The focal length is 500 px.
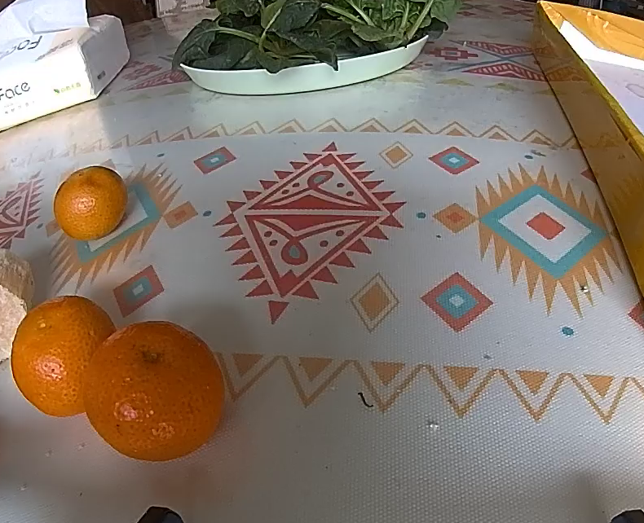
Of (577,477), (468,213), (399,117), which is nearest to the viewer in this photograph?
(577,477)

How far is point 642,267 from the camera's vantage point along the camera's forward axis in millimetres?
142

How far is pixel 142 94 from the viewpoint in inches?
12.96

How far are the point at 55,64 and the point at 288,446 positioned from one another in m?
0.34

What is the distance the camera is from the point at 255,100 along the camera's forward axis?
284 millimetres

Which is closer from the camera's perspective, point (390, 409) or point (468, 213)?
point (390, 409)

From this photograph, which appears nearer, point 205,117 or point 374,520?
point 374,520

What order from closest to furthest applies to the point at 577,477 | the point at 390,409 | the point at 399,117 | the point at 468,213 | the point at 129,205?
the point at 577,477
the point at 390,409
the point at 468,213
the point at 129,205
the point at 399,117

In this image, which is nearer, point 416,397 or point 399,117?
point 416,397

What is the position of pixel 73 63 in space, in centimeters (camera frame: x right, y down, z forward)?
(-18.3, -15.2, 31.6)

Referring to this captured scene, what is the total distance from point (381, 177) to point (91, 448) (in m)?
0.15

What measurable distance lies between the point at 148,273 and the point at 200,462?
8.2cm

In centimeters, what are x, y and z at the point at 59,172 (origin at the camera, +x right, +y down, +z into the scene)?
(-15.2, -5.8, 26.0)

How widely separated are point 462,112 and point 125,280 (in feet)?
0.60

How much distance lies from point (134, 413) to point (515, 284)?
4.69 inches

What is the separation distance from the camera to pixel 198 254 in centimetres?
18.2

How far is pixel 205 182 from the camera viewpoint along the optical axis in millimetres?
221

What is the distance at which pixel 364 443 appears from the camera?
0.387 ft

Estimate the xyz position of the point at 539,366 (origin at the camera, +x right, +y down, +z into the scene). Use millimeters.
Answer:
(61, 28, 129)

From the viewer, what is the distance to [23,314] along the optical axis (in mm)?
153

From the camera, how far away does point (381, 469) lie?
11.2 centimetres

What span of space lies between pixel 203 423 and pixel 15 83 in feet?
1.15

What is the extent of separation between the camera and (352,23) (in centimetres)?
25.9
